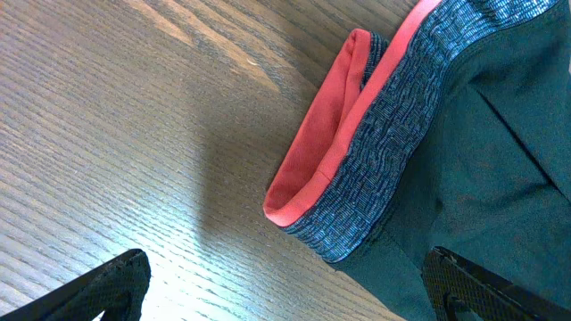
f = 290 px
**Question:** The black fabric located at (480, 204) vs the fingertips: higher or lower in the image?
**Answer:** higher

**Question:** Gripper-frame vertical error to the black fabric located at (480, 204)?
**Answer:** down by 0.041 m

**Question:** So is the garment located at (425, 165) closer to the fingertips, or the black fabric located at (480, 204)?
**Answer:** the garment

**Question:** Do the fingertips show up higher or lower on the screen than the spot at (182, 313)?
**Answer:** higher

